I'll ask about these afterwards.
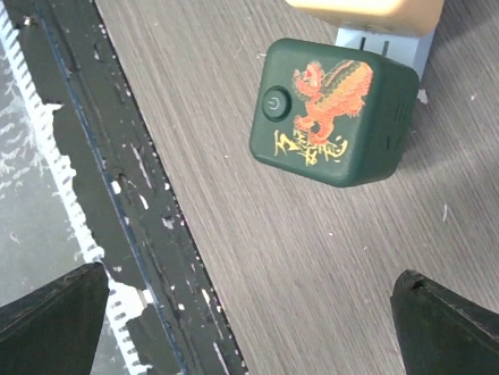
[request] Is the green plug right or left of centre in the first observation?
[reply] right
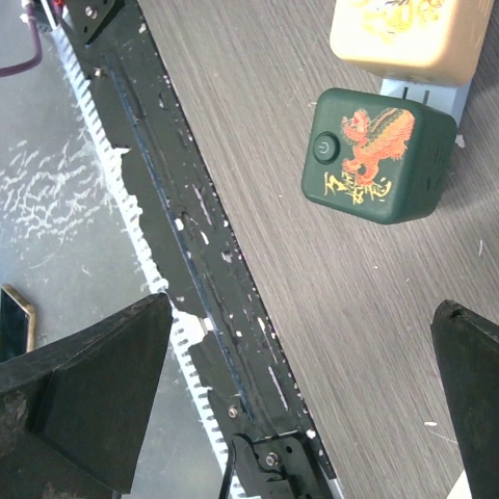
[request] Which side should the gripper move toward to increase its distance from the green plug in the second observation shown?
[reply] left
